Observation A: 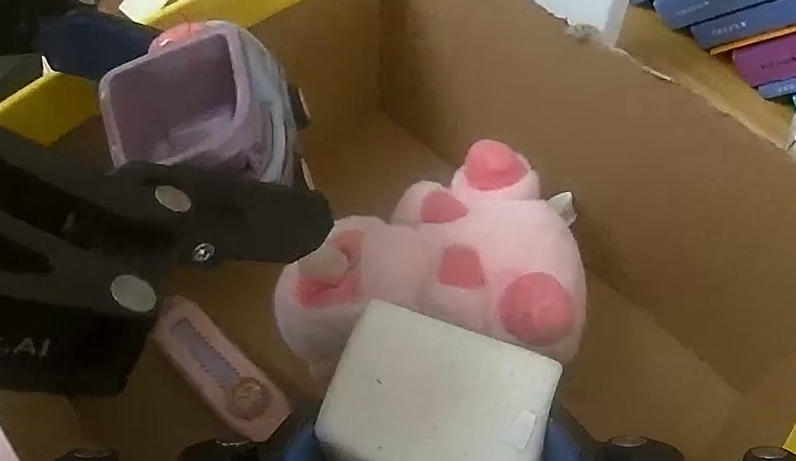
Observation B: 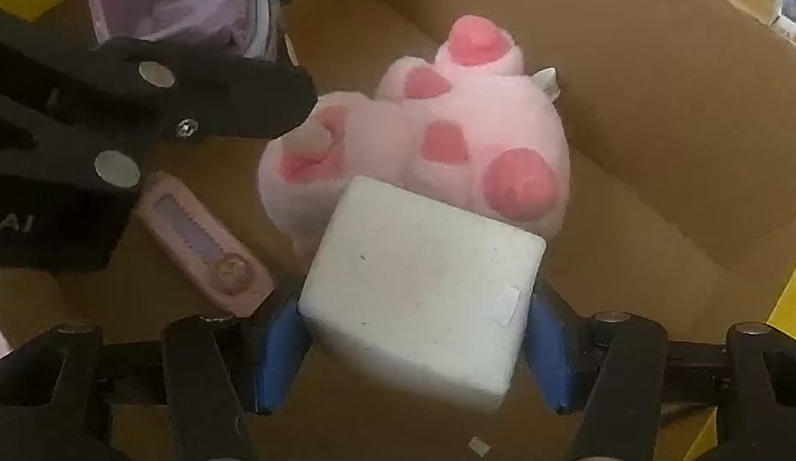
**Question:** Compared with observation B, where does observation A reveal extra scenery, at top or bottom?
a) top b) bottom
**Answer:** a

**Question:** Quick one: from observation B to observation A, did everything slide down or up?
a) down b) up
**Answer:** a

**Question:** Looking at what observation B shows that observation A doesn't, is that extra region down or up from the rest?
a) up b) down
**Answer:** b

